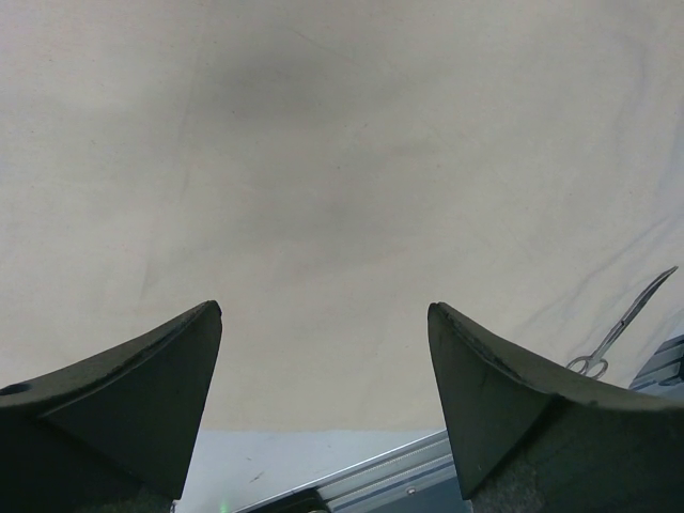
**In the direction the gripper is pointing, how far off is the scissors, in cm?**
I'd say 9.9 centimeters.

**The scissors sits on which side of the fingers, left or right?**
Confirmed: right.

